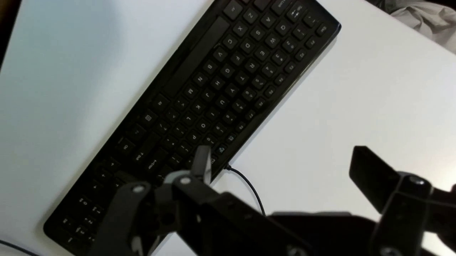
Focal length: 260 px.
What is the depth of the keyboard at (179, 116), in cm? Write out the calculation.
True size: about 13.4 cm
Endpoints: (146, 89), (230, 159)
Size in pixels = sqrt((230 - 146)^2 + (159 - 89)^2) = 109 px
Distance = focal length * true size / size in pixels = 260 * 13.4 / 109 = 32.0 cm
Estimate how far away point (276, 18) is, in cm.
29.8
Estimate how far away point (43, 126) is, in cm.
33.4
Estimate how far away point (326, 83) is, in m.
0.333
